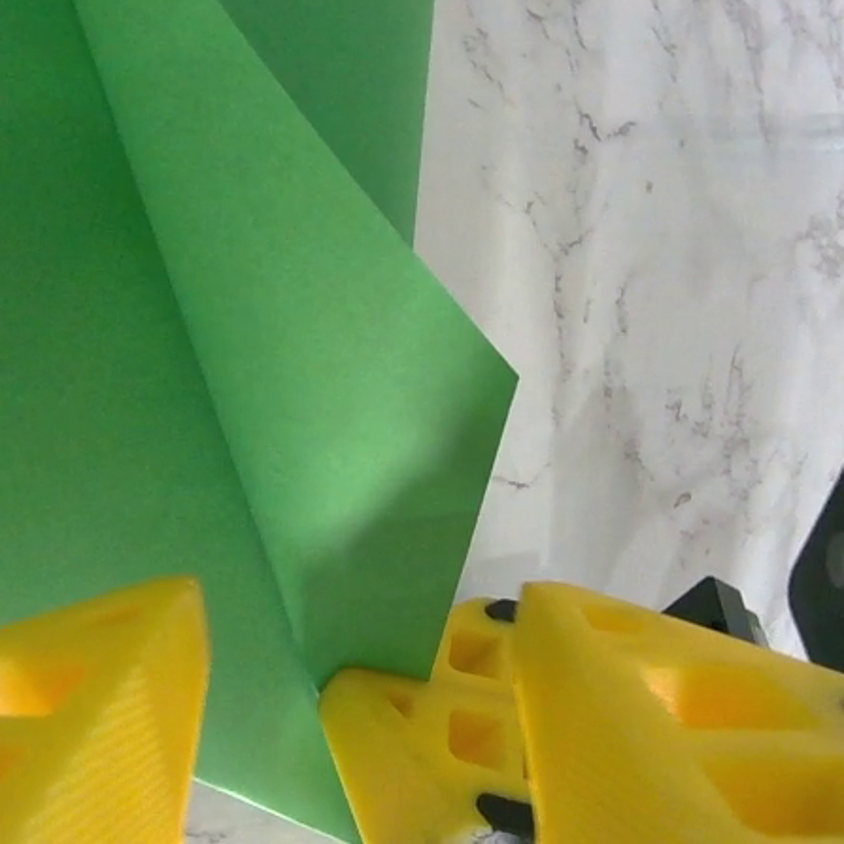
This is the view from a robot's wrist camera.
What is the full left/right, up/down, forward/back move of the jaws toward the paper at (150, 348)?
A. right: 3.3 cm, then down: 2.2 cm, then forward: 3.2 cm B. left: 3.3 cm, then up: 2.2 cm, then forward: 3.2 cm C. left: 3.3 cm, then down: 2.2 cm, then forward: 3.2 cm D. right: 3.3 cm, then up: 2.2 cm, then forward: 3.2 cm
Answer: B
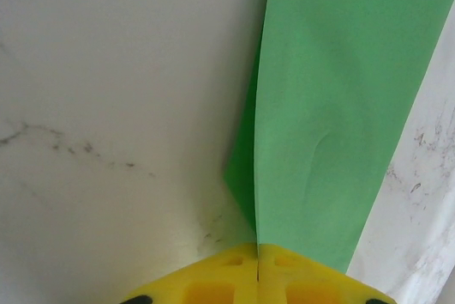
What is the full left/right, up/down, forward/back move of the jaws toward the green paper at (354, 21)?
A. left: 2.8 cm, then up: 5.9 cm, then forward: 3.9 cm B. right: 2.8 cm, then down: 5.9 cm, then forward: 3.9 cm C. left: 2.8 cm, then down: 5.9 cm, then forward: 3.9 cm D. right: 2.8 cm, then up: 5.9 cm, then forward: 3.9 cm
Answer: D
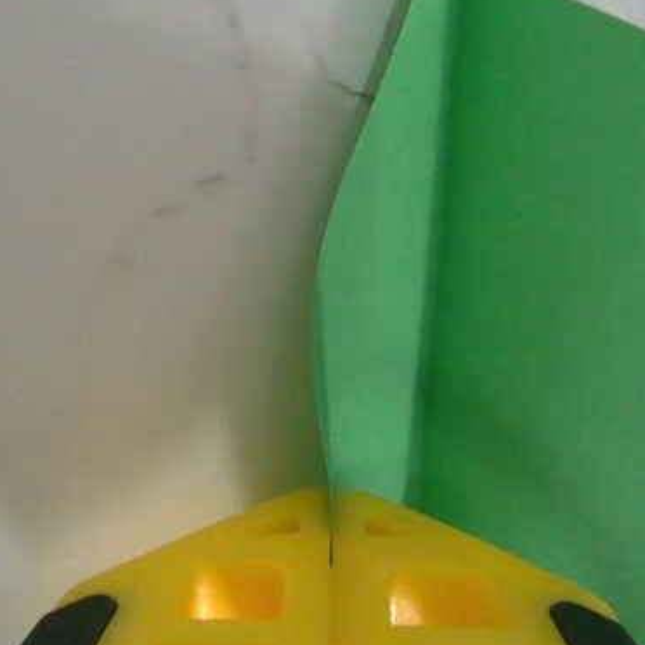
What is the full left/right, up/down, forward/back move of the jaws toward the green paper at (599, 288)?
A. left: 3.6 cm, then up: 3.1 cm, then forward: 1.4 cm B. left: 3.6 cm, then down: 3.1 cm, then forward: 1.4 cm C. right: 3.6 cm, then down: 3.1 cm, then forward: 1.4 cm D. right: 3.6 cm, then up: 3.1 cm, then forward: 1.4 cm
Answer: D
